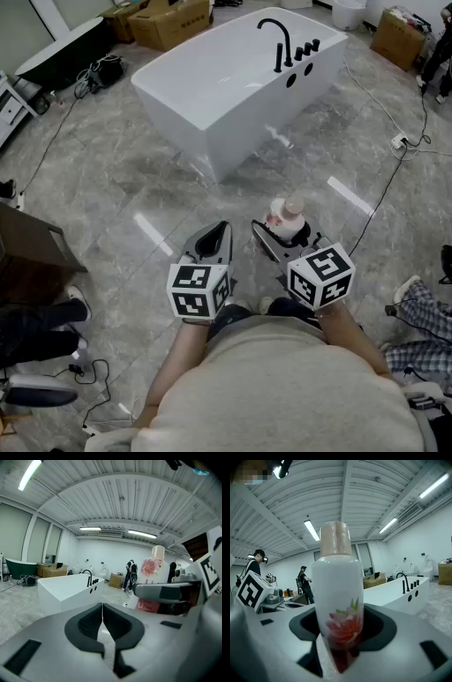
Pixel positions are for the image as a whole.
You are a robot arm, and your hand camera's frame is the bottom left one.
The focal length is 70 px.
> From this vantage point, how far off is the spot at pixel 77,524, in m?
approximately 2.611 metres
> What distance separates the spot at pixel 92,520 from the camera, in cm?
approximately 246.9 centimetres
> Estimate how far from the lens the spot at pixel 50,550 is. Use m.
approximately 2.581 metres
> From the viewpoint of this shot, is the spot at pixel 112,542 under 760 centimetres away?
yes
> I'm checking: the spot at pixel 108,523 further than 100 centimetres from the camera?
yes
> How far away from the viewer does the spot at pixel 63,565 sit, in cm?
approximately 226.3 centimetres
